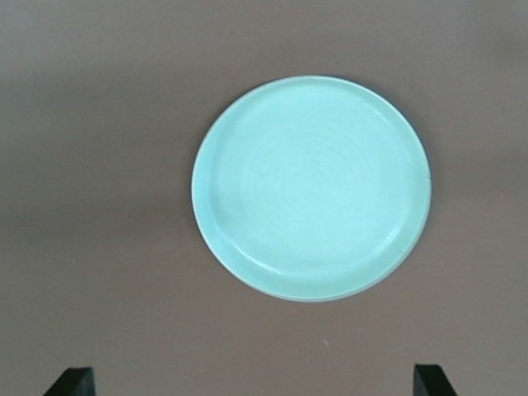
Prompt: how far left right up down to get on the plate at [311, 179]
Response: Right: 27 millimeters, then up: 33 millimeters

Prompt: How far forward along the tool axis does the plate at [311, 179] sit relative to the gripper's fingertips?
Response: 269 millimeters

